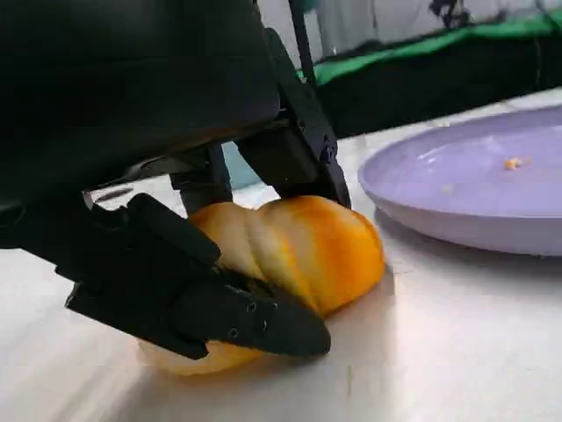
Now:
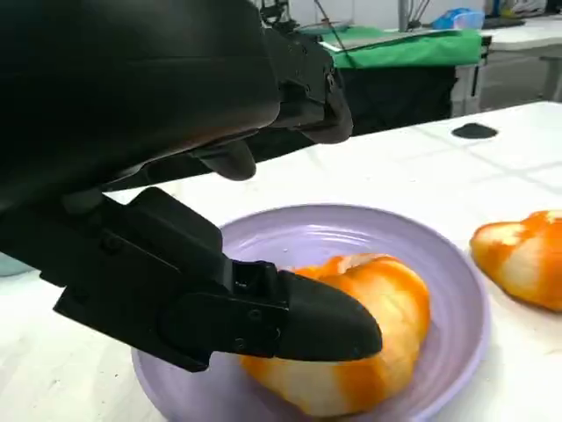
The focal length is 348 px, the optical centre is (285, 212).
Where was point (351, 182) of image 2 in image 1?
out of view
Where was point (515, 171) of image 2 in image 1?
out of view
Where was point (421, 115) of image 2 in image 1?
out of view
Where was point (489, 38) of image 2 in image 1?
out of view
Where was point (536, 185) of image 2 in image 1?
out of view
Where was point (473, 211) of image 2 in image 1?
out of view
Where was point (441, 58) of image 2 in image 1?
out of view
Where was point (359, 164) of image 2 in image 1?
out of view
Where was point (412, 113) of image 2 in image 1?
out of view
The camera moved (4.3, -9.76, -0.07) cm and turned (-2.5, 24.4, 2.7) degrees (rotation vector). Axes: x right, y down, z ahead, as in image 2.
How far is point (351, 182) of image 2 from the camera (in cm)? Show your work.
In image 1: out of view, so can't triangulate
Depth by eye: about 38.7 cm
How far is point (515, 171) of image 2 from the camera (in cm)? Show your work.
In image 1: out of view, so can't triangulate
Depth by eye: about 35.8 cm
